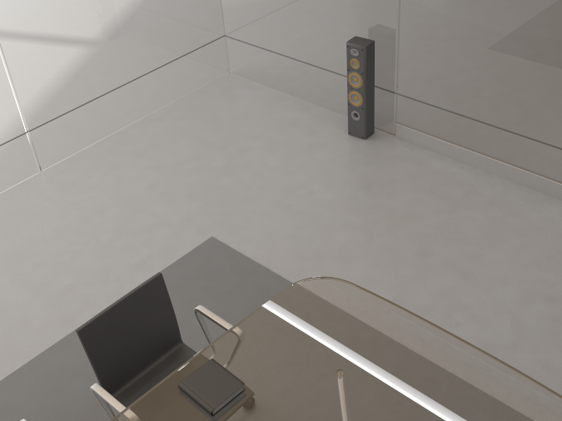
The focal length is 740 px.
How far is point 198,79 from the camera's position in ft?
19.7

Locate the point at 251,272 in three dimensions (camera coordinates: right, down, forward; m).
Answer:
(-0.17, 0.35, 4.18)

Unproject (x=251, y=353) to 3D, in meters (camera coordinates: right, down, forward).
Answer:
(-0.11, 0.53, 2.74)

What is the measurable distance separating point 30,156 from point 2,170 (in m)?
0.22

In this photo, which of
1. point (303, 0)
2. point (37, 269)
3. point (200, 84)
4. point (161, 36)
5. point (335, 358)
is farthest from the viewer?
point (200, 84)

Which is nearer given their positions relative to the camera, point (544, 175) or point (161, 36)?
point (544, 175)

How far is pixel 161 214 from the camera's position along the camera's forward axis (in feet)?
15.4

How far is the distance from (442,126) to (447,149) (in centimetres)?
16

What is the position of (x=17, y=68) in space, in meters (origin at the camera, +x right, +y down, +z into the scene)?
(-1.71, -0.92, 4.77)

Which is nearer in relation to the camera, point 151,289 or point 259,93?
point 151,289

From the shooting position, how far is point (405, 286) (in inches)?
158

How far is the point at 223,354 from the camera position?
2744 mm

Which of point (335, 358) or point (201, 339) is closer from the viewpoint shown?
point (335, 358)

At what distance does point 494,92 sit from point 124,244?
242 centimetres

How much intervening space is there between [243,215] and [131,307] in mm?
1753

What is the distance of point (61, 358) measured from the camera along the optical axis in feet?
12.3

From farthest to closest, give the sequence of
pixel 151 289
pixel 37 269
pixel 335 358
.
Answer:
pixel 37 269 → pixel 151 289 → pixel 335 358

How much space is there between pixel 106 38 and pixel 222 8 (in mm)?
1096

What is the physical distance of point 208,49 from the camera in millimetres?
5949

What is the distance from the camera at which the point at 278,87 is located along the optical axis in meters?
5.86

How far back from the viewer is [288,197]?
4.74m

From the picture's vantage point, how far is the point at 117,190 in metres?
4.94

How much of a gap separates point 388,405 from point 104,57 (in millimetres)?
3621
